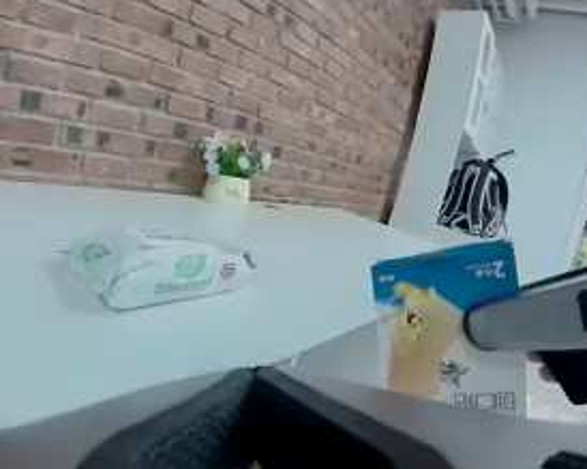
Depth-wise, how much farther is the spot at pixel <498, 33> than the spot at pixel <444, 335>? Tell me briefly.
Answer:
Just about 2.170 m.
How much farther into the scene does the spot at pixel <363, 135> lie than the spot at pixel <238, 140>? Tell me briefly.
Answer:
0.578 m.
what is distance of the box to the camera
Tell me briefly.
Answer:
Around 0.185 m.
